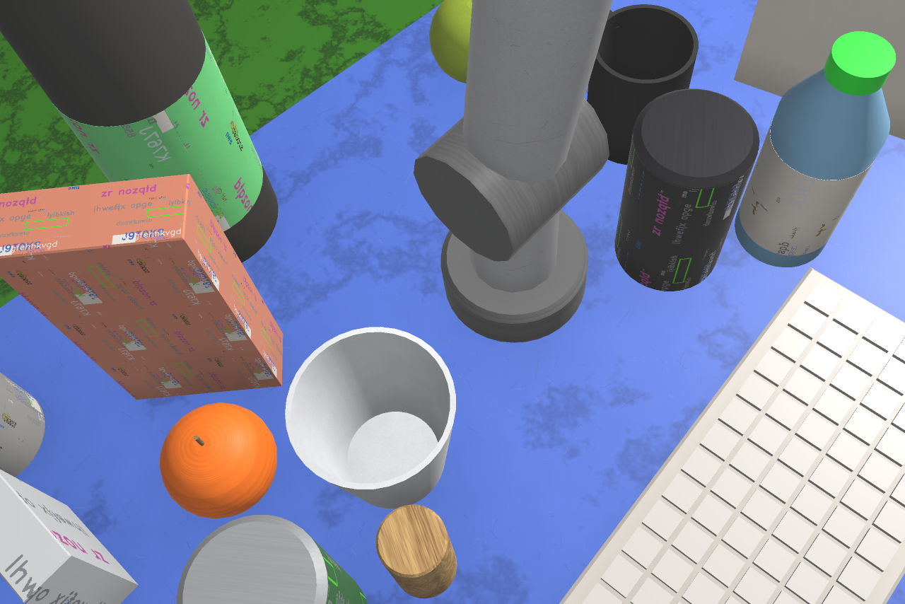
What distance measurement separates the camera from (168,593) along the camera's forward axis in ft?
1.633

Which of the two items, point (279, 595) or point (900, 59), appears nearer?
point (279, 595)

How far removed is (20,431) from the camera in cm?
51.9

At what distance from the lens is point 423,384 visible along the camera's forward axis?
0.491m

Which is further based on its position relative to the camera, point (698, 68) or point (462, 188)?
point (698, 68)

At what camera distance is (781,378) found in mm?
510

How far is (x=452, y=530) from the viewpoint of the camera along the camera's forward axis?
0.502 metres

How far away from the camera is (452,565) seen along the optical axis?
1.531ft

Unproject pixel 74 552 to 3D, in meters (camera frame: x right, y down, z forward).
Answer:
(-0.188, 0.125, 0.439)

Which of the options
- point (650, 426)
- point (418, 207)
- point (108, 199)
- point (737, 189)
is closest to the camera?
point (108, 199)

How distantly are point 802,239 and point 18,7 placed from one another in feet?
1.430

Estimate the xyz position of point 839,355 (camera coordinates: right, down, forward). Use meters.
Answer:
(0.226, 0.031, 0.515)

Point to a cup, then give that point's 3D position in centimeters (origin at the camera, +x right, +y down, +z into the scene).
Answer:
(373, 415), at (-4.8, 6.8, 53.1)

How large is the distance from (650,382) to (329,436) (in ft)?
0.638

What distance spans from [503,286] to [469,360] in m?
0.055

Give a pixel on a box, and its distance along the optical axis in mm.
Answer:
(142,285), 428 mm

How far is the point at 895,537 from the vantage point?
46.5 cm

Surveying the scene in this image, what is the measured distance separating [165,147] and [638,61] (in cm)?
32.0

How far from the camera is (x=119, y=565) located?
0.503 meters
